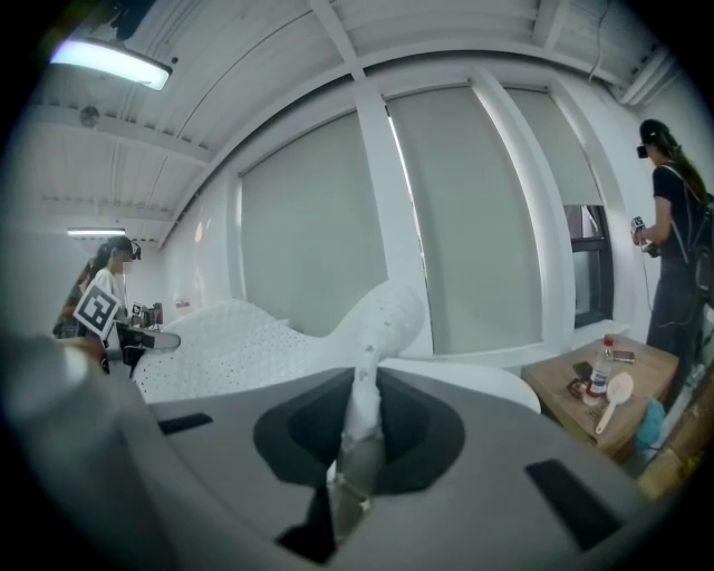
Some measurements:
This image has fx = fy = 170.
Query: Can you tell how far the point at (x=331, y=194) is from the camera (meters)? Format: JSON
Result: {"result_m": 1.228}
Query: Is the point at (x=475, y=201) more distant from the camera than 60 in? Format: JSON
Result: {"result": false}
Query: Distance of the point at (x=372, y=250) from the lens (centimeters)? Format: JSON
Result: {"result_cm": 114.6}
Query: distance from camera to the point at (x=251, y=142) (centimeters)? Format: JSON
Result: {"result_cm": 132.9}
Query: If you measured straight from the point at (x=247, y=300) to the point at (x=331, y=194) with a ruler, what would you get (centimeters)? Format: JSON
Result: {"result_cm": 141.0}
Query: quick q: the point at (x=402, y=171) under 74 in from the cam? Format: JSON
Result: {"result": true}
